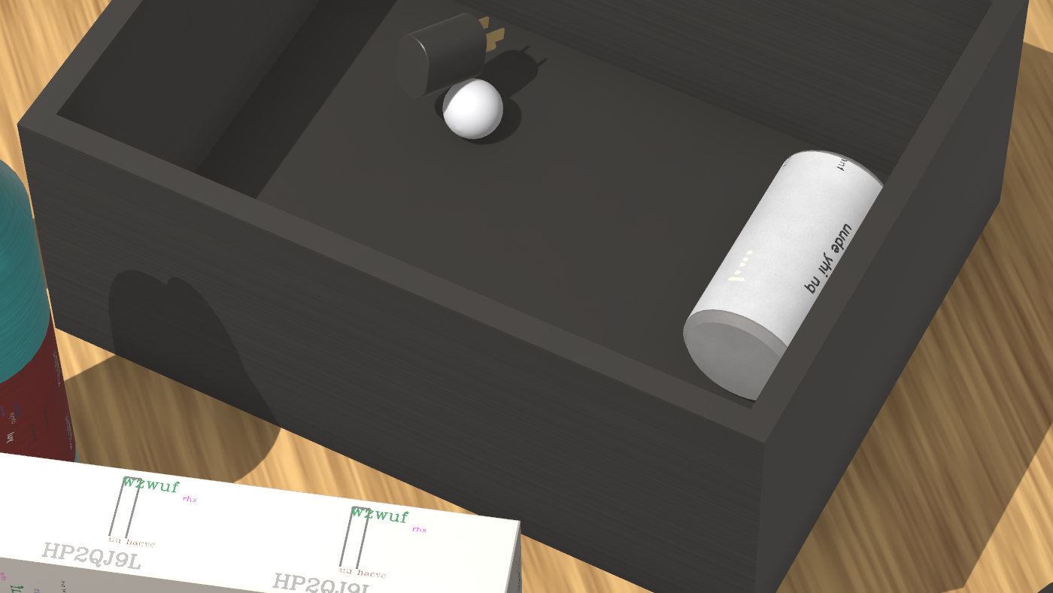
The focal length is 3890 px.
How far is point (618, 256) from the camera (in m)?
2.03
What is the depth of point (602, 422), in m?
1.82
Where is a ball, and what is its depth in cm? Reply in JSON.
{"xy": [472, 108], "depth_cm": 205.3}
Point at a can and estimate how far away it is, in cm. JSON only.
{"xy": [778, 269], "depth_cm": 194.3}
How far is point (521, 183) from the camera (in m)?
2.06
